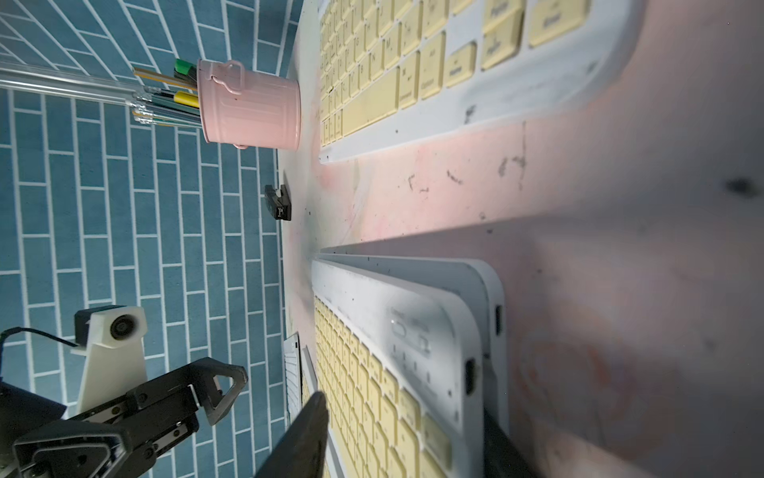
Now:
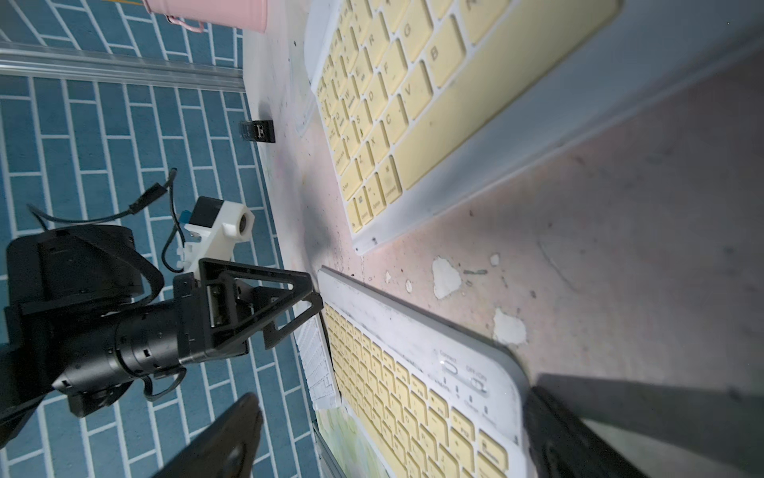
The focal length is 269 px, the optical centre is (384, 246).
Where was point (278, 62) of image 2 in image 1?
[299, 190]
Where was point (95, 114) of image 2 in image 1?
[152, 141]
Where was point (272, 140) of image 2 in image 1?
[288, 218]
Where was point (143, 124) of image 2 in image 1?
[189, 152]
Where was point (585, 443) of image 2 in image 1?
on the gripper
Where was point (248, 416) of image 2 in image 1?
on the gripper
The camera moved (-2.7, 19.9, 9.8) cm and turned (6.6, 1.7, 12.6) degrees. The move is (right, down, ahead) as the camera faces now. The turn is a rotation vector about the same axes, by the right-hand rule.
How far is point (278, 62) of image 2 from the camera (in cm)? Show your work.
Same point in image 1: (299, 190)
Lens distortion: small, but non-square pixels can throw off triangulation
Depth ≈ 31.4 cm
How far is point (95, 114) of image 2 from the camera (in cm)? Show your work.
Same point in image 1: (152, 141)
Lens distortion: small, but non-square pixels can throw off triangulation
Depth ≈ 49.5 cm
